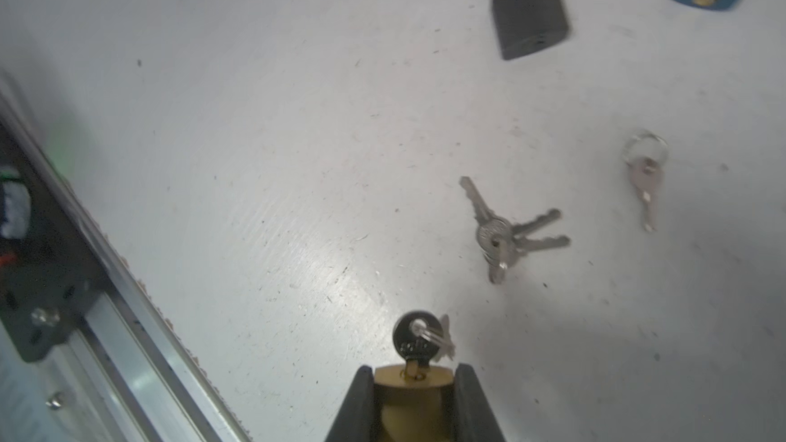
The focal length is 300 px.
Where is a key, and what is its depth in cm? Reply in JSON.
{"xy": [646, 171], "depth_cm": 13.3}
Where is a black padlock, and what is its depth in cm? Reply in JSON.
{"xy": [532, 25], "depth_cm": 14.3}
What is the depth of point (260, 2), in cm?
19.5
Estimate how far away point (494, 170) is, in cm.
14.9
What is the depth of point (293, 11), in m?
0.188
